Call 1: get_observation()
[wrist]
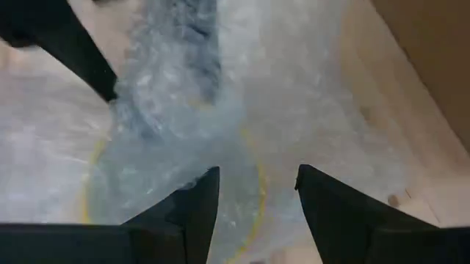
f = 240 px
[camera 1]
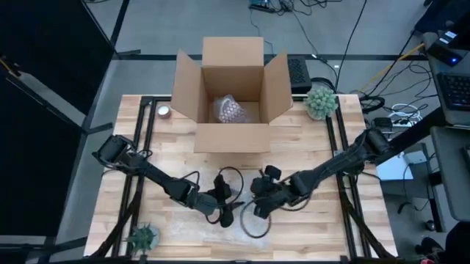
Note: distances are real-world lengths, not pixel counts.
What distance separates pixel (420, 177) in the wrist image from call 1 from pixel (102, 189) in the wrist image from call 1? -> 0.289 m
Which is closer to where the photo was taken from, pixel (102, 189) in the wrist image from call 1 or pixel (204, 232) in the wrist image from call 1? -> Pixel (204, 232) in the wrist image from call 1
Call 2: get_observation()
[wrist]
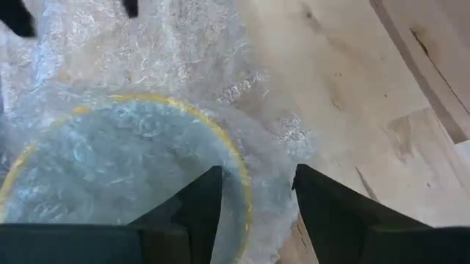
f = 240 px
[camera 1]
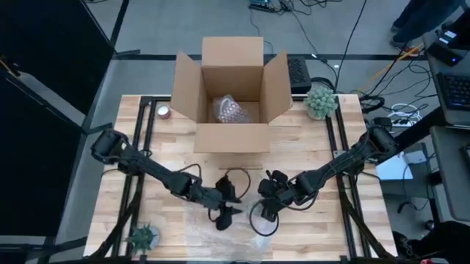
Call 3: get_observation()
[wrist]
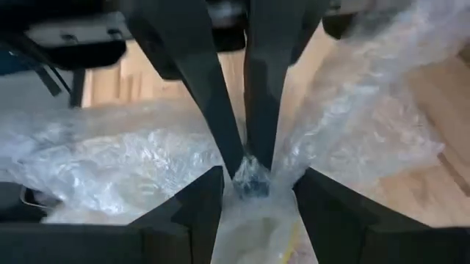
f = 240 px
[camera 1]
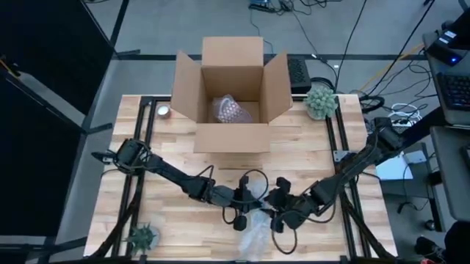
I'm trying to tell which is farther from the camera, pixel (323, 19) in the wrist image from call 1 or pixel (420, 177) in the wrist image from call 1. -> Pixel (323, 19) in the wrist image from call 1
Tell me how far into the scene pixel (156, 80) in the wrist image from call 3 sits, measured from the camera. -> 0.317 m
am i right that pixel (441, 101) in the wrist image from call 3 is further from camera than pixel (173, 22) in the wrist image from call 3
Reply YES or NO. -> YES
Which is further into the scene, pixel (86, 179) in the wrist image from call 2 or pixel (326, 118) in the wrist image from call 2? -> Pixel (326, 118) in the wrist image from call 2
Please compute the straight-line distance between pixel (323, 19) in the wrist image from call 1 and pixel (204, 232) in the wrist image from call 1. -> 0.277 m
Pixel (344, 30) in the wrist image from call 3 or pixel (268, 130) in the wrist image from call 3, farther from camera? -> Pixel (344, 30) in the wrist image from call 3
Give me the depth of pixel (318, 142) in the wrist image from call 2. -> 0.186 m
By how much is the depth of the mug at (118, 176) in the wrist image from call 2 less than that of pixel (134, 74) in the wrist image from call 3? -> 0.213 m
